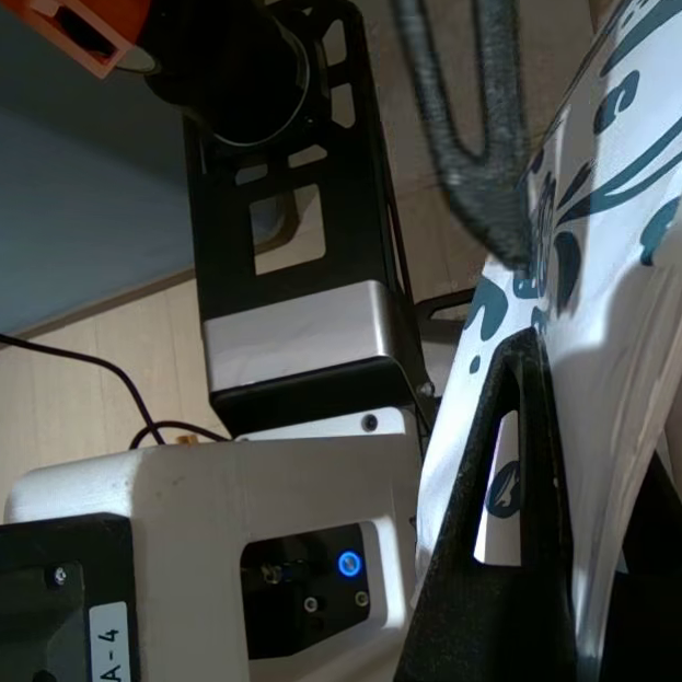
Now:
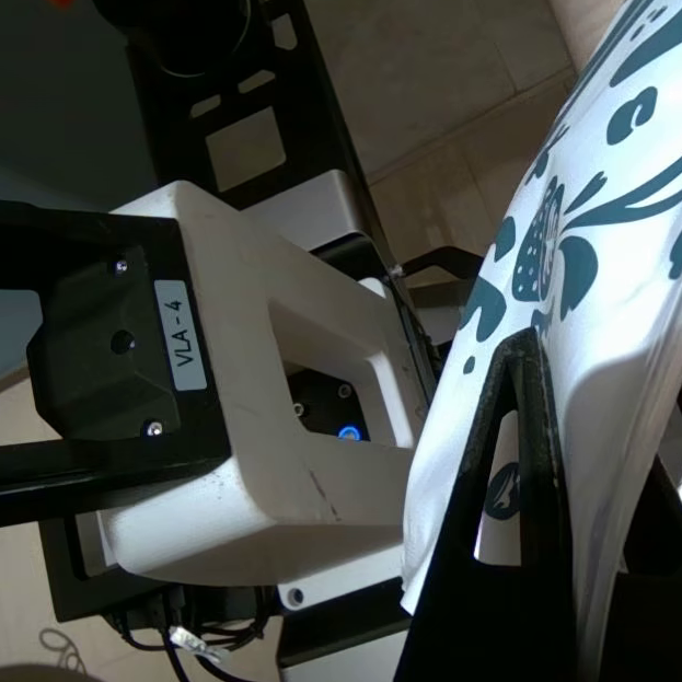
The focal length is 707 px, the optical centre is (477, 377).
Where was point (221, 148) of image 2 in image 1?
[265, 218]
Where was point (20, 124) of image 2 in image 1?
[92, 99]
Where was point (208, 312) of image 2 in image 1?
[152, 628]
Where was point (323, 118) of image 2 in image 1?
[369, 215]
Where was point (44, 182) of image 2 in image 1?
[113, 153]
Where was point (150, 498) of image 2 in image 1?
out of view
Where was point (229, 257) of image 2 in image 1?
[196, 526]
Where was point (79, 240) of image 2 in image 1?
[7, 569]
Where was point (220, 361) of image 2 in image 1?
out of view
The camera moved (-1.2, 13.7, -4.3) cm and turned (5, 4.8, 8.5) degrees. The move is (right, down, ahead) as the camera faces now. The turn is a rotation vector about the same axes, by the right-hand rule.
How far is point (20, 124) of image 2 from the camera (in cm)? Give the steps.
Same point in image 1: (92, 99)
Lens distortion: small
Without the rotation = (92, 99) rotated by (-5, -4.8, -8.5) degrees = (-11, 220)
Parallax in y = 220 - 124 = 96 px
Pixels from centre = 220 - 377 = -157 px
Depth = (focal length × move down - pixels from centre × move ahead) / parallax = (707 × 13.7 - (-157) × (-4.3)) / 96 = (9685.9 - 675.1) / 96 = 9010.8 / 96 = 93.9 cm
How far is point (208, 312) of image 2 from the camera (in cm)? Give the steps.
Same point in image 1: (152, 628)
Lens distortion: small
Without the rotation = (152, 628) rotated by (-5, -4.8, -8.5) degrees = (112, 767)
Parallax in y = 767 - 312 = 455 px
Pixels from centre = 767 - 377 = 390 px
Depth = (focal length × move down - pixels from centre × move ahead) / parallax = (707 × 13.7 - 390 × (-4.3)) / 455 = (9685.9 - (-1677)) / 455 = 11362.9 / 455 = 25.0 cm
